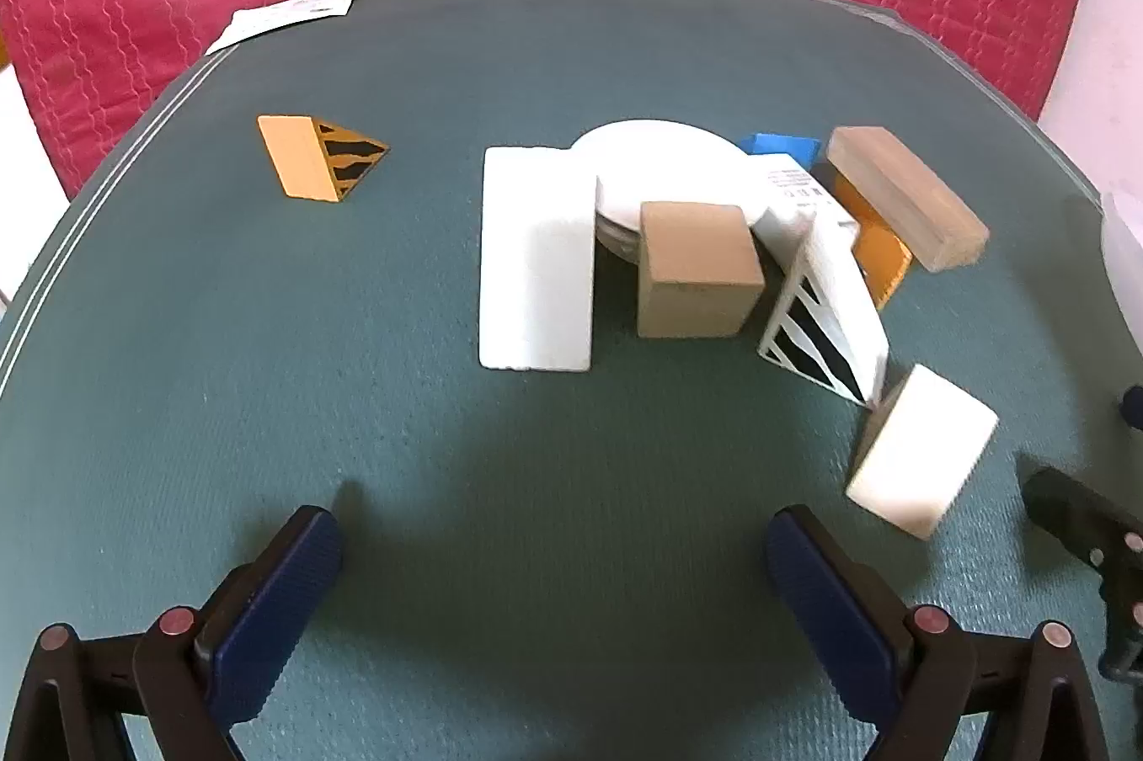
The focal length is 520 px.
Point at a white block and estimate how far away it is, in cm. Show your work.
Pixel: (536, 289)
Edges: (533, 368), (541, 147)
Apparent span = √((541 − 533)² + (368 − 147)²) = 221 px
True span ≈ 5.9 cm
Depth = focal length × true span / apparent span = 520 × 5.9 / 221 = 13.9 cm
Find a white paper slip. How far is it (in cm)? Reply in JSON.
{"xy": [334, 0], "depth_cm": 37.4}
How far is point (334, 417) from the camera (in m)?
0.132
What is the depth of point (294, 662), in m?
0.093
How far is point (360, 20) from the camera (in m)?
0.337
